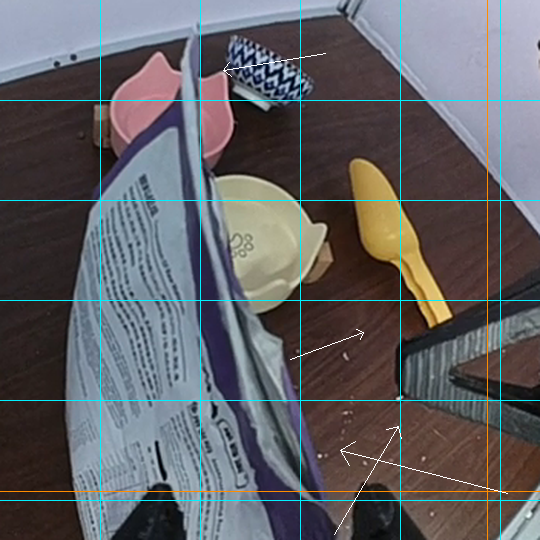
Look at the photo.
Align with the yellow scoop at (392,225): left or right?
right
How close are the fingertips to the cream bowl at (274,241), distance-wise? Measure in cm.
40.2 cm
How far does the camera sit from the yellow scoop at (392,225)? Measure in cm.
51.3 cm
